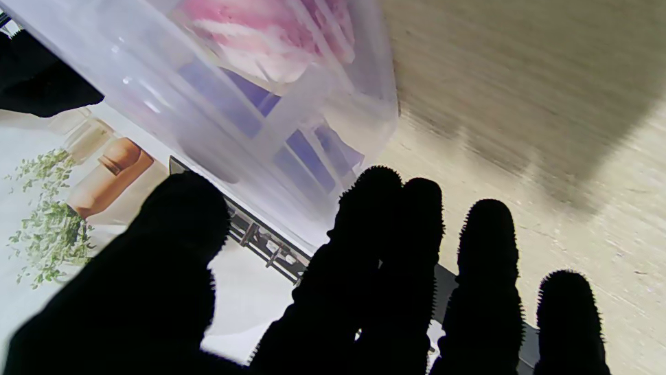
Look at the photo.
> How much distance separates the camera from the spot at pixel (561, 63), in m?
0.095
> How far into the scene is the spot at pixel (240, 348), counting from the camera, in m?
0.478
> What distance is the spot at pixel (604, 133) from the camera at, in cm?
10.4
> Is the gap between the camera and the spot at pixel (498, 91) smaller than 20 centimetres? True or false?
true
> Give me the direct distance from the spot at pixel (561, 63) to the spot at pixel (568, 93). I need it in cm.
1.0
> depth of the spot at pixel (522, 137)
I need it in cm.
12.9
